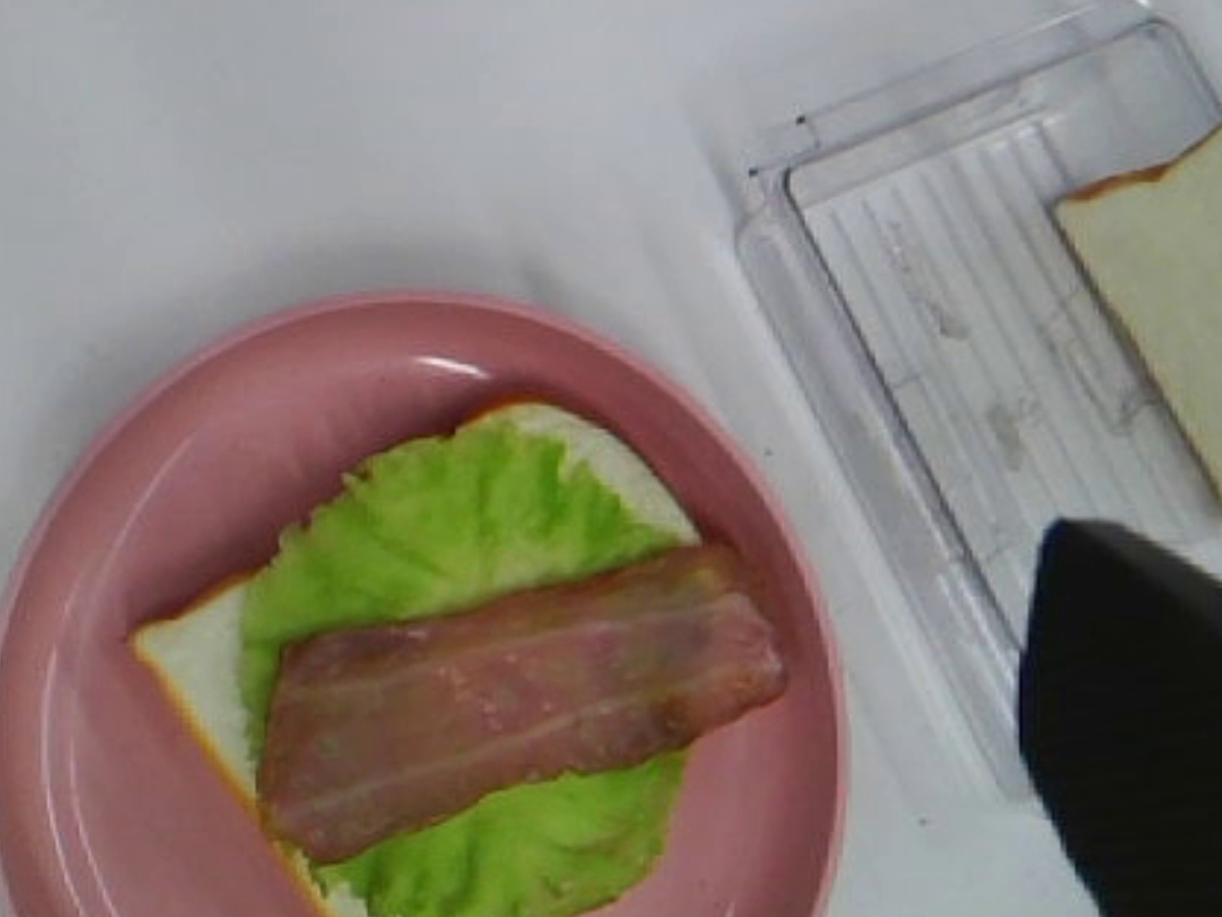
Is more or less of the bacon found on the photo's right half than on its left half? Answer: less
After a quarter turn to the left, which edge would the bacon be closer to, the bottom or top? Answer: bottom
